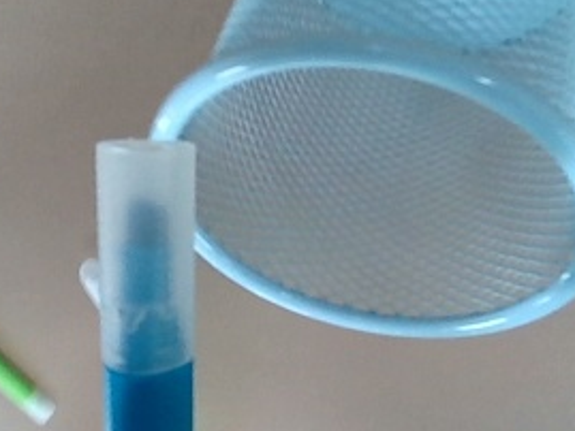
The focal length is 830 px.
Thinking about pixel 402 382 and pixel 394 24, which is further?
pixel 402 382

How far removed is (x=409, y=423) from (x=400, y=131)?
326 mm

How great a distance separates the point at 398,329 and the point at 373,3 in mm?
84

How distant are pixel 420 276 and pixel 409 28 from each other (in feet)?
0.251

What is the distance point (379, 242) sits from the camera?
199 mm

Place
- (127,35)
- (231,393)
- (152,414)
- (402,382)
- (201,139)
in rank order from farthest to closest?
1. (231,393)
2. (402,382)
3. (127,35)
4. (201,139)
5. (152,414)

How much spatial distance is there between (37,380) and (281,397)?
21.7 cm

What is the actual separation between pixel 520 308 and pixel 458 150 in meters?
0.037

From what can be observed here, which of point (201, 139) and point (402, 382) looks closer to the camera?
point (201, 139)

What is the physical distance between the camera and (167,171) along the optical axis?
0.122 meters

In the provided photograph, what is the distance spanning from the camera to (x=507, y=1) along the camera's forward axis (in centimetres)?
14.6

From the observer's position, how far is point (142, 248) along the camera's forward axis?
0.123 m

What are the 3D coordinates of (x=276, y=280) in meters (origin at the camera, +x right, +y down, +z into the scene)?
(-0.003, 0.016, 0.198)

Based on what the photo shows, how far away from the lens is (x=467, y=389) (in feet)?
1.403

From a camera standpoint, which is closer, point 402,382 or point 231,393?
point 402,382

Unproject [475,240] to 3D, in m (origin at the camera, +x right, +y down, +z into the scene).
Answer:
(0.042, 0.006, 0.192)

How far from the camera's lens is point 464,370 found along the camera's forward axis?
413 millimetres

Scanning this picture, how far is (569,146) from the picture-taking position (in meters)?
0.134

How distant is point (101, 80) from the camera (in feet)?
0.998

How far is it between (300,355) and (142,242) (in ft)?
1.100

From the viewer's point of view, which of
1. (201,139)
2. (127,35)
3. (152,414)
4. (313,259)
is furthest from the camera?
(127,35)

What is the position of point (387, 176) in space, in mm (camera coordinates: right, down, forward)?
(23, -9, 196)

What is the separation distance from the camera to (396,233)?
0.651ft
